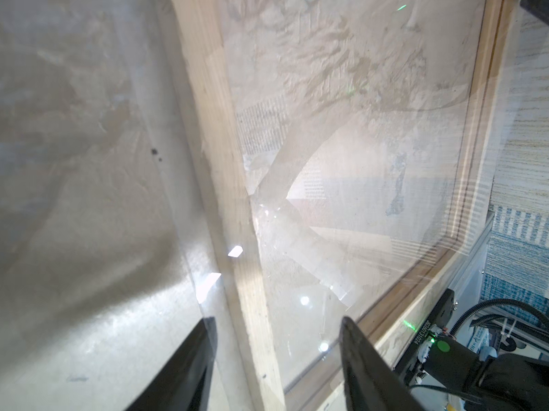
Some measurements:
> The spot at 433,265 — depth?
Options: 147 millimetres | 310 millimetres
310 millimetres
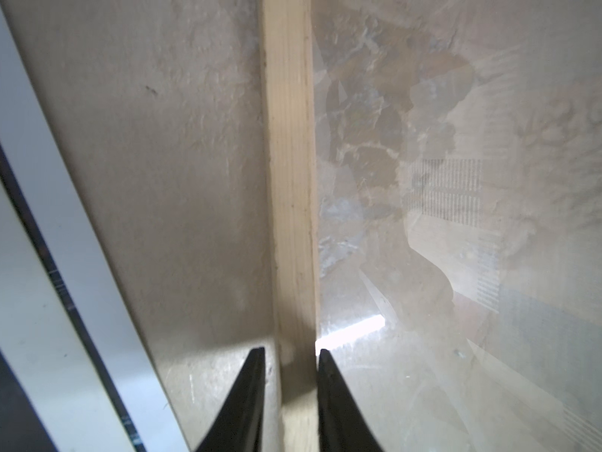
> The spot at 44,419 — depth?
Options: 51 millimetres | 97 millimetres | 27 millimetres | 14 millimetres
97 millimetres
